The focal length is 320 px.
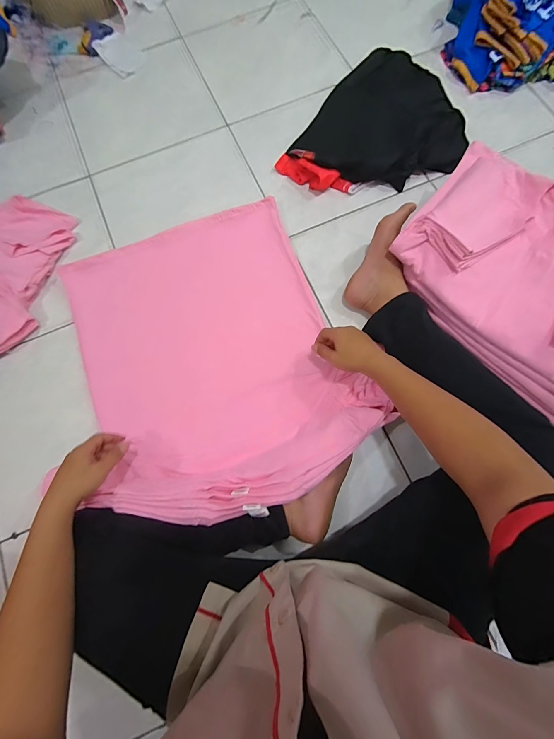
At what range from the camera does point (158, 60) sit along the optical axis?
0.971 metres

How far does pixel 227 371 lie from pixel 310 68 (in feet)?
3.068

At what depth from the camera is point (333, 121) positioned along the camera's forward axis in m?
0.841

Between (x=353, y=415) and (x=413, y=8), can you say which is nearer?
(x=353, y=415)

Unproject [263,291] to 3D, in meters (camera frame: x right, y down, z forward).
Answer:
(-0.031, -0.184, 0.761)

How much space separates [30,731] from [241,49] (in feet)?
5.064

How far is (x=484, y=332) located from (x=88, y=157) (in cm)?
109.2

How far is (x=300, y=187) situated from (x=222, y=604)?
88.8 cm

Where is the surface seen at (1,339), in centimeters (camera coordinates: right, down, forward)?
(-60.0, -6.5, 70.3)

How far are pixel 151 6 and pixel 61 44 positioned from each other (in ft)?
1.018

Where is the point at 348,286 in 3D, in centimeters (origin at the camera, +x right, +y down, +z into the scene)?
(15.8, -18.2, 71.0)

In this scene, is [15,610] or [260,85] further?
[260,85]

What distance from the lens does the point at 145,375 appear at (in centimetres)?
72.1

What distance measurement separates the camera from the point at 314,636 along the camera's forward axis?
12.13 inches

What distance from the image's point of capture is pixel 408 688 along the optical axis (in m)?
0.239

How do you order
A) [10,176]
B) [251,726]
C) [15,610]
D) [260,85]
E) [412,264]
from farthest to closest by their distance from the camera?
[260,85] > [10,176] > [412,264] > [15,610] > [251,726]

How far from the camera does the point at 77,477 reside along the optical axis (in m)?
0.508

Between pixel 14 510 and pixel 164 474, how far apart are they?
1.121 feet

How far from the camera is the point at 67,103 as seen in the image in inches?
37.64

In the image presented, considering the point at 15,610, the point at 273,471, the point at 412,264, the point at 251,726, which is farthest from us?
the point at 412,264

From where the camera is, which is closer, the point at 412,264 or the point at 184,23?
the point at 412,264

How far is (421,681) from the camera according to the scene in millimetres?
236

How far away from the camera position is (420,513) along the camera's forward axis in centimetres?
50.8
